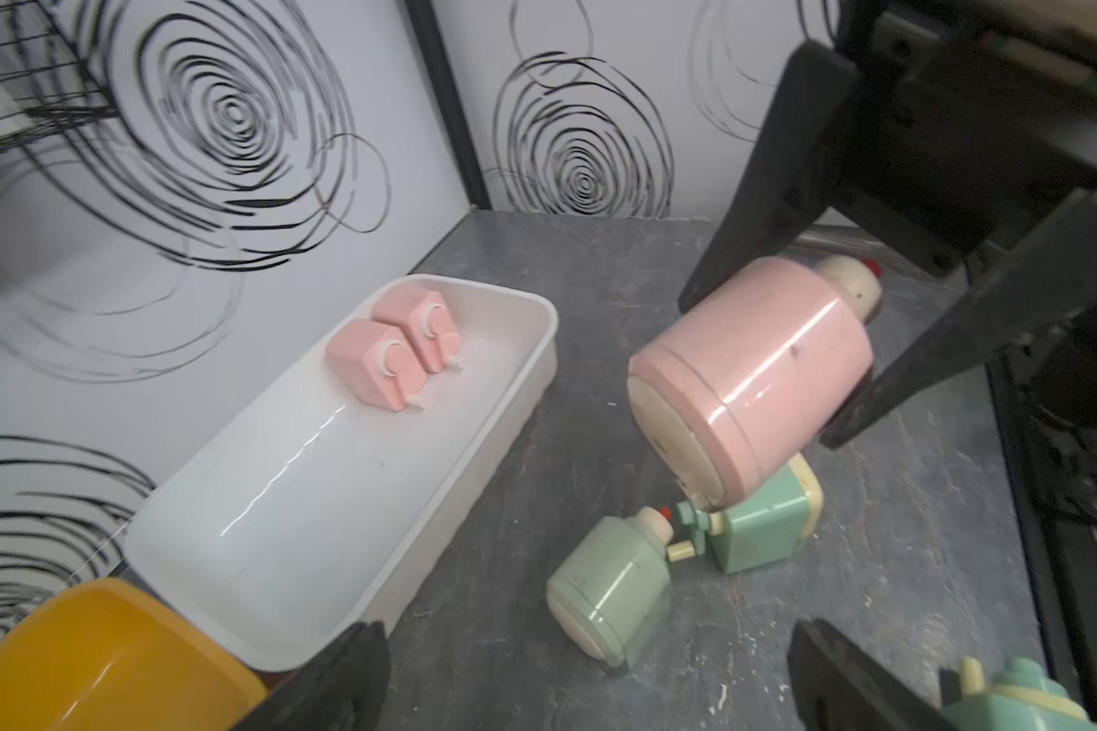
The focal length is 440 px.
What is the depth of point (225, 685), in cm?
32.0
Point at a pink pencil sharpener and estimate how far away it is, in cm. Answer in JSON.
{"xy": [738, 384], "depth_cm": 11.9}
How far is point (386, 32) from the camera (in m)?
0.617
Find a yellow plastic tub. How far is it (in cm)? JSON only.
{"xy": [103, 692], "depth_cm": 32.7}
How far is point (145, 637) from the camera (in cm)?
34.3
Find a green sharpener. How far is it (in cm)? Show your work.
Pixel: (609, 590)
Edges: (574, 640), (672, 530)
Apparent span = sqrt((672 - 574)**2 + (640 - 530)**2) = 147 px
Real span ~ 8.5 cm
Distance = focal length * real span / apparent span = 440 * 8.5 / 147 = 25.4 cm
